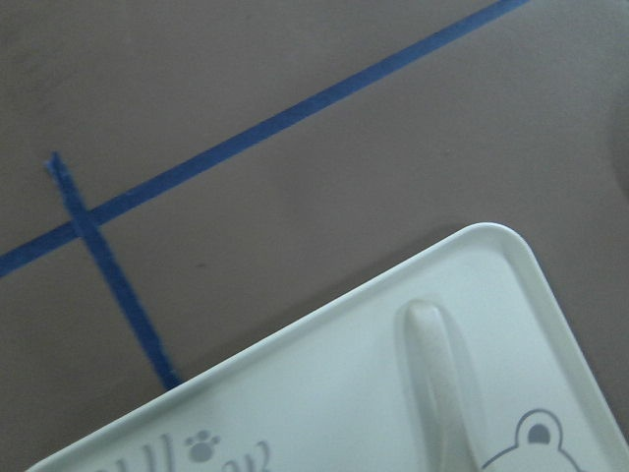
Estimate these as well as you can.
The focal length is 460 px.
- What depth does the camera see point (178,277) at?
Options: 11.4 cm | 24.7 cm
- 24.7 cm
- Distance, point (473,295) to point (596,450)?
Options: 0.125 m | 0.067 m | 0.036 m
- 0.125 m
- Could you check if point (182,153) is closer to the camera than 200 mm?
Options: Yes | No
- No
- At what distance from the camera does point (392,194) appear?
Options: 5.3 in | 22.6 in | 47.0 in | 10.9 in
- 10.9 in
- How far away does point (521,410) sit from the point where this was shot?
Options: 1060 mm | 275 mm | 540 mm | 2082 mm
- 275 mm
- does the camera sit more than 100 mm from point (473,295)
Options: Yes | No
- Yes
